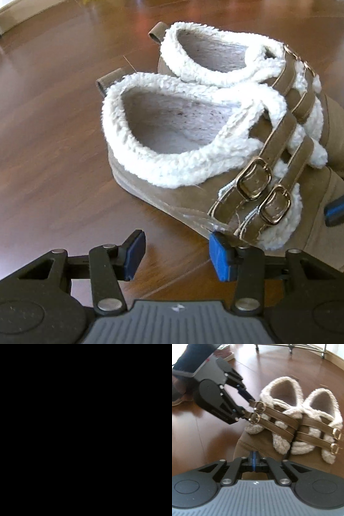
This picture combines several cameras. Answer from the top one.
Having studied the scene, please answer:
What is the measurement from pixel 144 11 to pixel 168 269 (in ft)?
1.495

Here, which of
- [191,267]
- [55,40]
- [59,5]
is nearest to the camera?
[191,267]

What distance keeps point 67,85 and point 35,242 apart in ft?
0.708

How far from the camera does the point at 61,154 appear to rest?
0.797 feet

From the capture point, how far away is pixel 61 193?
8.77 inches

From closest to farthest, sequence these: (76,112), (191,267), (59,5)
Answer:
(191,267) < (76,112) < (59,5)

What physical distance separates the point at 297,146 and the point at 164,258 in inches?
5.45

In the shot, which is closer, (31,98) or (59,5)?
(31,98)

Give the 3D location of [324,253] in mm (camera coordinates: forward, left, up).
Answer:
(137, -112, -59)

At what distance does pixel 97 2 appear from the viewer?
436 mm

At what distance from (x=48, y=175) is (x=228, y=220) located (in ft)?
0.663

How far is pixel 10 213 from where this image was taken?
21.5cm

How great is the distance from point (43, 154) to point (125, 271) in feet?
0.683

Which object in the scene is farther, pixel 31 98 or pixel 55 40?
pixel 55 40

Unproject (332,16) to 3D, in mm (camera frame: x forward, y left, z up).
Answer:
(417, -432, 435)

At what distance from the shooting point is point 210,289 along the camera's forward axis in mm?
176

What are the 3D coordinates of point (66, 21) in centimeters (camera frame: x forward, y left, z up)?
(40.2, 23.5, 33.7)

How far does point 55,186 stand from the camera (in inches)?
8.91

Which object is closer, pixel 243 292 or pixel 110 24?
pixel 243 292

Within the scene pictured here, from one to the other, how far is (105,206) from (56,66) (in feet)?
0.867

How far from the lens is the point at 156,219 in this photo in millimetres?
207

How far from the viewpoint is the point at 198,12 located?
0.379m

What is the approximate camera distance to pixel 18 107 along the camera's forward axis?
286mm
